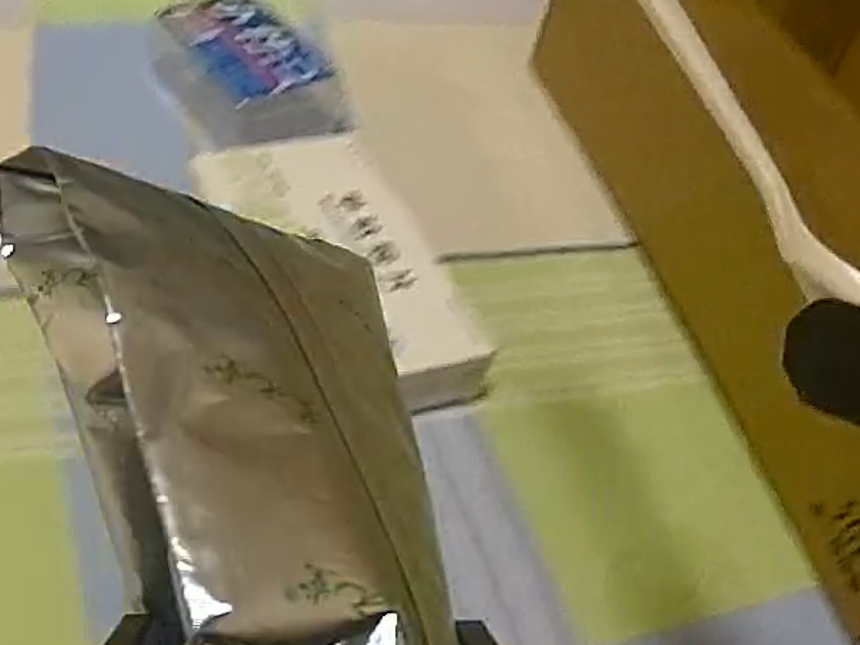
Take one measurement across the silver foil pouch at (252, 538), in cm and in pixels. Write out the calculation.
Physical size ≈ 3.7 cm
Endpoints: (123, 559), (431, 511)
Apparent size = √((431 - 123)² + (559 - 511)²) = 312 px
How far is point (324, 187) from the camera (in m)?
0.402
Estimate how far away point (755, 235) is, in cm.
36.5
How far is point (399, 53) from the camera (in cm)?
51.8
